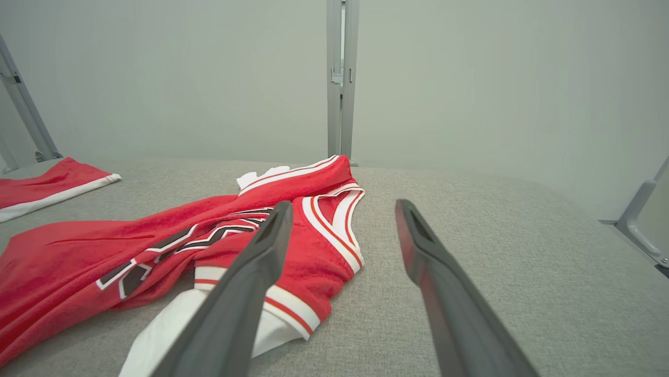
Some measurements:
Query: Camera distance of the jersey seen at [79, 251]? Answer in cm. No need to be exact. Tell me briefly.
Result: Looking through the camera, the jersey seen at [79, 251] is about 22 cm away.
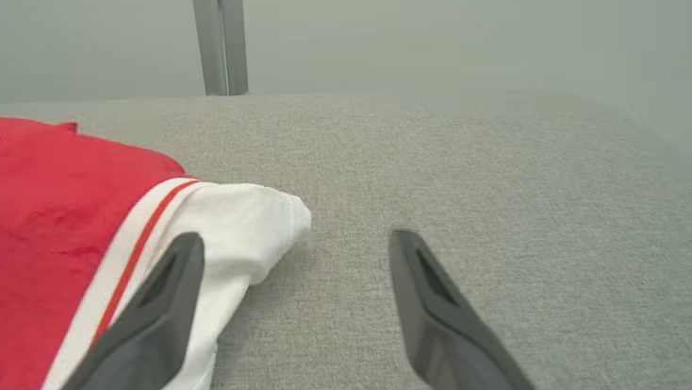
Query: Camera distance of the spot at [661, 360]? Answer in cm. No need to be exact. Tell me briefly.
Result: Looking through the camera, the spot at [661, 360] is about 22 cm away.
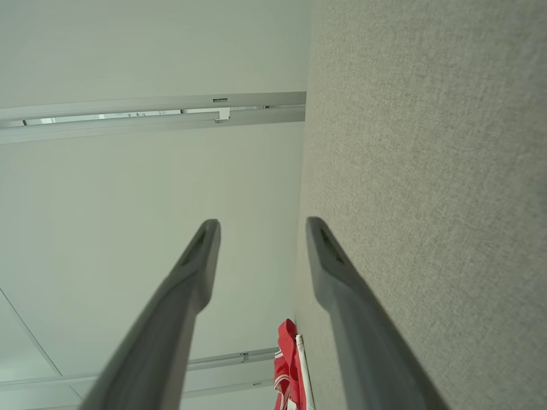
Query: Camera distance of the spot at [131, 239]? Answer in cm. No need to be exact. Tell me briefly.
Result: Looking through the camera, the spot at [131, 239] is about 83 cm away.
